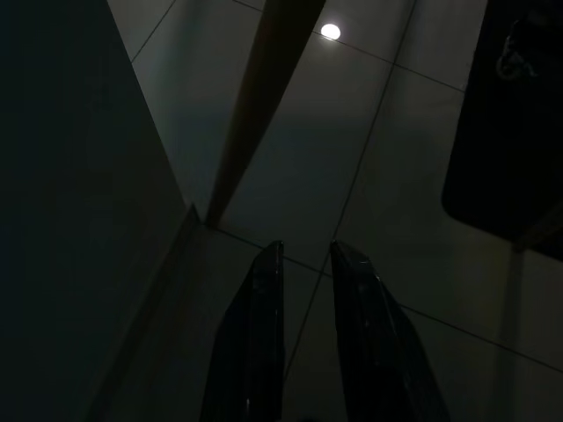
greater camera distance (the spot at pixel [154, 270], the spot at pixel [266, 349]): The spot at pixel [154, 270].
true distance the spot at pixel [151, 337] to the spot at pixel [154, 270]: 11.4 centimetres.
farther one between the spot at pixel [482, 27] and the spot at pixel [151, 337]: The spot at pixel [482, 27].
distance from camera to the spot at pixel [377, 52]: 87.1 centimetres.
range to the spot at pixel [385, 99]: 82.8 centimetres.
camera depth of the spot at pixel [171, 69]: 79.6 centimetres.
